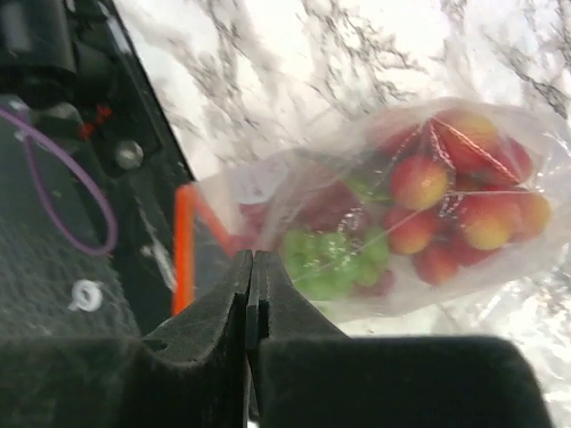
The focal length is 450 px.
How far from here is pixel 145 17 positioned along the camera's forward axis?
446 millimetres

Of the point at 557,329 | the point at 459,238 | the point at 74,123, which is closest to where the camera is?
the point at 459,238

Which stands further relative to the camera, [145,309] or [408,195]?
[145,309]

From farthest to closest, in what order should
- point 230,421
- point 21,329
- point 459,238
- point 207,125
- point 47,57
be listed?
point 21,329 → point 207,125 → point 47,57 → point 459,238 → point 230,421

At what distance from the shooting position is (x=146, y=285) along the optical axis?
460mm

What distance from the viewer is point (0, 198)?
1.668 feet

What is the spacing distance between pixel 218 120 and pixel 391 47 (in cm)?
17.2

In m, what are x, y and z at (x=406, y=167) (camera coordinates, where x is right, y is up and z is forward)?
(0.081, 0.031, 0.301)

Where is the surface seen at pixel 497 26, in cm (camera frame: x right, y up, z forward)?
(17.1, 15.1, 35.9)

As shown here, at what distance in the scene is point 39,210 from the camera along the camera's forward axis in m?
0.49

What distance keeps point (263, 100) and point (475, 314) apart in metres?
0.26

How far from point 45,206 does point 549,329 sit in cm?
50.5

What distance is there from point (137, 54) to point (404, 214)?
319 millimetres

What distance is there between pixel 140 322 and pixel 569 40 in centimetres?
46.2

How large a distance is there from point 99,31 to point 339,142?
0.28 m

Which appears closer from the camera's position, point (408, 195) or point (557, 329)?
point (408, 195)

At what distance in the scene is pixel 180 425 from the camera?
0.05 meters

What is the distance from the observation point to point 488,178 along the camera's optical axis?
28.1cm

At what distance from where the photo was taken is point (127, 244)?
46.4cm

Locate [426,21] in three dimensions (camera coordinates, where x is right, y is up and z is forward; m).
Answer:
(0.119, 0.162, 0.373)

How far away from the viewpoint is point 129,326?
46.9 cm

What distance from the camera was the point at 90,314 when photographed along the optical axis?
48.2 centimetres
